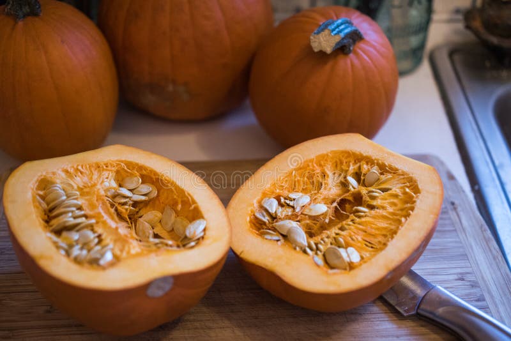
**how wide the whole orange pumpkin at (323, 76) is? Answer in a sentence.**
The physical width of the whole orange pumpkin at (323, 76) comes out to 14.1 cm.

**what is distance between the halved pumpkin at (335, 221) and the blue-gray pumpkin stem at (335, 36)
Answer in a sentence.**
In the real scene, the halved pumpkin at (335, 221) and the blue-gray pumpkin stem at (335, 36) are separated by 16.6 cm, point to point.

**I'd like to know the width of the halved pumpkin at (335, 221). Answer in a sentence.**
The physical width of the halved pumpkin at (335, 221) comes out to 17.8 cm.

